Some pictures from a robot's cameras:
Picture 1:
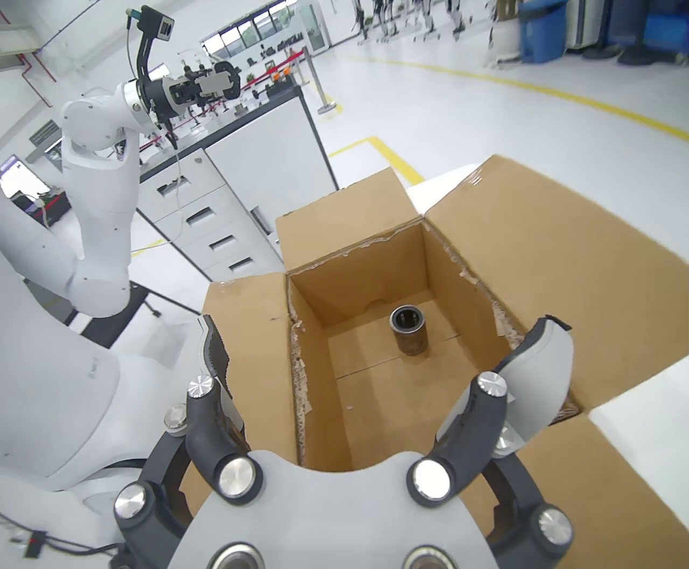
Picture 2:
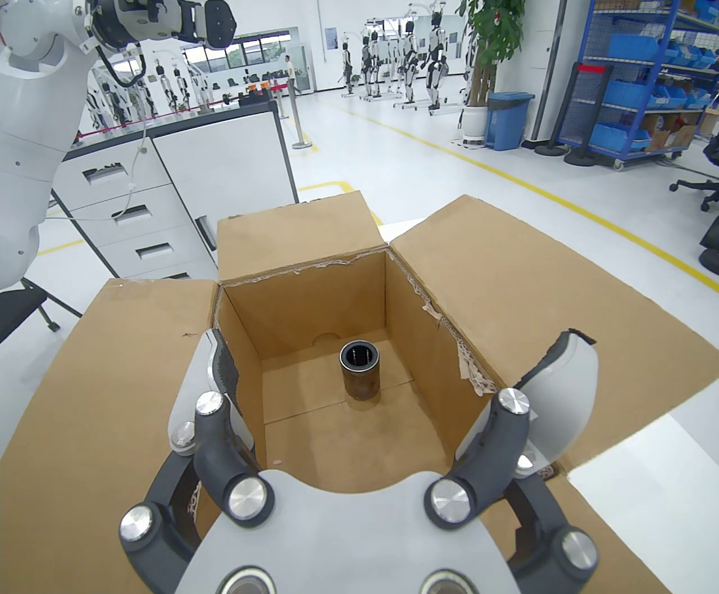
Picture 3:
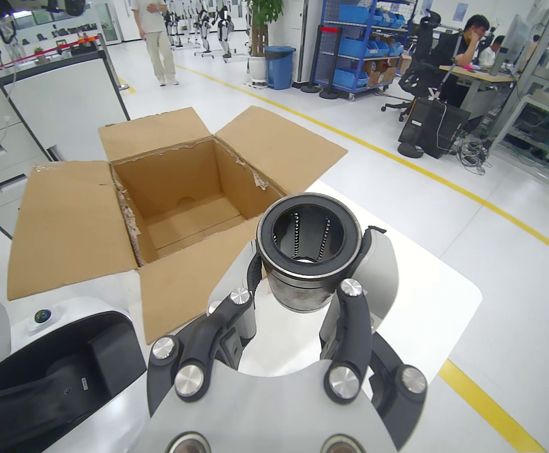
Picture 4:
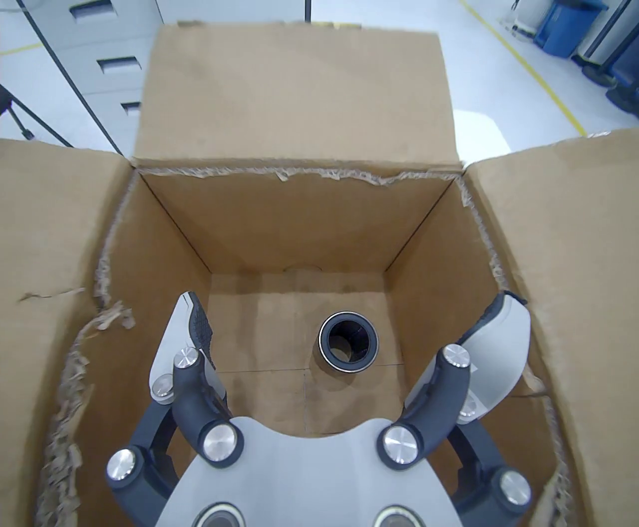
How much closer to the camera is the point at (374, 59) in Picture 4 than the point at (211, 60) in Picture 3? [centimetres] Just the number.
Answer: 406.8
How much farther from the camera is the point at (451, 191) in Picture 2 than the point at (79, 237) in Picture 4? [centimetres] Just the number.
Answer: 218.9
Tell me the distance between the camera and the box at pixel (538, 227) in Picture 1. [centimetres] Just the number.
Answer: 26.3
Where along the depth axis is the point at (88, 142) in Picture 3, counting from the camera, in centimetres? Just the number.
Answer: 87.8
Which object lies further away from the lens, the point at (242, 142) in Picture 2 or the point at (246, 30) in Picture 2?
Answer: point at (246, 30) in Picture 2
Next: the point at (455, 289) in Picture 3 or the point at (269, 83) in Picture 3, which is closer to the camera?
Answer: point at (455, 289) in Picture 3
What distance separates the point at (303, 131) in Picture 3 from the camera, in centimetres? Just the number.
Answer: 40.2
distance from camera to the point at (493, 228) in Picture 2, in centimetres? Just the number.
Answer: 30.6
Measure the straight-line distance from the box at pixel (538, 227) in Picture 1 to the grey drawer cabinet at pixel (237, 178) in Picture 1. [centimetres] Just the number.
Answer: 94.7
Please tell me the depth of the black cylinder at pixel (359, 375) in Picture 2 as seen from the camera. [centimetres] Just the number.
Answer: 33.9
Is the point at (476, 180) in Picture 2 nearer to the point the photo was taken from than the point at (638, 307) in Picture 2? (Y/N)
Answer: N.
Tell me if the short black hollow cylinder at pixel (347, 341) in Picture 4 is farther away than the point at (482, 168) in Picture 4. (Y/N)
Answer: Y.
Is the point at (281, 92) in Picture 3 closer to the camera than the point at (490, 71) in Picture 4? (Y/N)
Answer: N.
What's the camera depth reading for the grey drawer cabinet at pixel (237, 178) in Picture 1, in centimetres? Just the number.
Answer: 94.4
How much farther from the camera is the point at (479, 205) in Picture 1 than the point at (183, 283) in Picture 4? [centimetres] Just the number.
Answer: 9.4
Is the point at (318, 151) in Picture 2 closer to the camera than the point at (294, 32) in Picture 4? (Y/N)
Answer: N.
